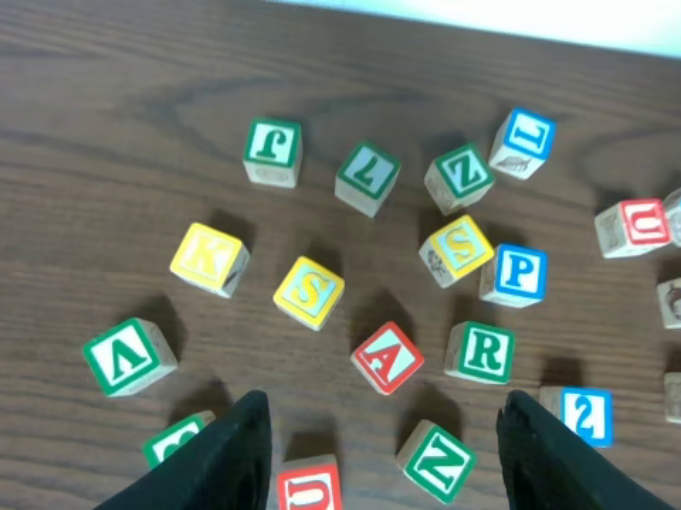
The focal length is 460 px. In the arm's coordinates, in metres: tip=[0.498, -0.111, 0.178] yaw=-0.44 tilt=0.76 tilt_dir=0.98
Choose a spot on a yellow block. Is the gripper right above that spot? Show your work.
Yellow block: at (308, 295)
Spot straight below the gripper: (335, 401)
Gap right in the image ≈ -0.019 m
Gap up in the image ≈ 0.056 m
Image right, in the arm's axes = (cos(yaw), sin(yaw)) = (cos(-0.44), sin(-0.44)) = (0.905, -0.426)
Image up, in the arm's axes = (-sin(yaw), cos(yaw)) = (0.426, 0.905)
Move = gap right × image right + gap up × image up = -0.019 × (0.905, -0.426) + 0.056 × (0.426, 0.905) = (0.007, 0.059) m
Target = tip + move = (0.498, -0.111) + (0.007, 0.059) = (0.505, -0.052) m
Length of the move = √(0.007² + 0.059²) = 0.059 m
Lined up (within 0.02 m)? 0.059 ≥ 0.02, so no
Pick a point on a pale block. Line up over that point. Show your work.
Pale block: at (525, 136)
Spot straight below the gripper: (335, 401)
Gap right in the image ≈ 0.114 m
Gap up in the image ≈ 0.163 m
Image right, in the arm's axes = (cos(yaw), sin(yaw)) = (cos(-0.44), sin(-0.44)) = (0.905, -0.426)
Image up, in the arm's axes = (-sin(yaw), cos(yaw)) = (0.426, 0.905)
Move = gap right × image right + gap up × image up = 0.114 × (0.905, -0.426) + 0.163 × (0.426, 0.905) = (0.173, 0.099) m
Target = tip + move = (0.498, -0.111) + (0.173, 0.099) = (0.671, -0.012) m
Length of the move = √(0.173² + 0.099²) = 0.199 m
Lined up to begin with (within 0.02 m)? 0.199 ≥ 0.02, so no
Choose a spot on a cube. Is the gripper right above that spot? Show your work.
Cube: at (131, 359)
Spot straight below the gripper: (335, 401)
Gap right in the image ≈ -0.107 m
Gap up in the image ≈ 0.020 m
Image right, in the arm's axes = (cos(yaw), sin(yaw)) = (cos(-0.44), sin(-0.44)) = (0.905, -0.426)
Image up, in the arm's axes = (-sin(yaw), cos(yaw)) = (0.426, 0.905)
Move = gap right × image right + gap up × image up = -0.107 × (0.905, -0.426) + 0.020 × (0.426, 0.905) = (-0.088, 0.064) m
Target = tip + move = (0.498, -0.111) + (-0.088, 0.064) = (0.410, -0.047) m
Length of the move = √((-0.088)² + 0.064²) = 0.109 m
Lined up (within 0.02 m)? 0.109 ≥ 0.02, so no
